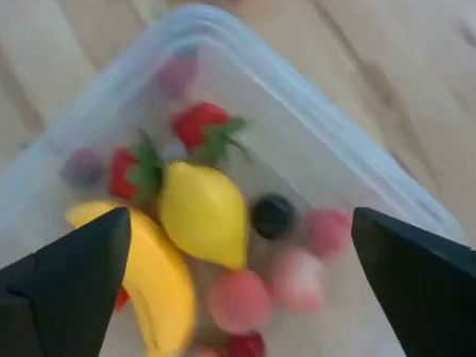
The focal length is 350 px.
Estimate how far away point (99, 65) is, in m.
0.215
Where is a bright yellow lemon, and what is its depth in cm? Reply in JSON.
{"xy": [204, 214], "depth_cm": 16.4}
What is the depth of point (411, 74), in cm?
21.5
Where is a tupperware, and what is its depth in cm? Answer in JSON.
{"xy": [17, 216], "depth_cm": 20.6}
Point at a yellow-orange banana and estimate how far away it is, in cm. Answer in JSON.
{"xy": [144, 274], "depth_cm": 16.8}
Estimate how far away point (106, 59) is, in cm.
21.5
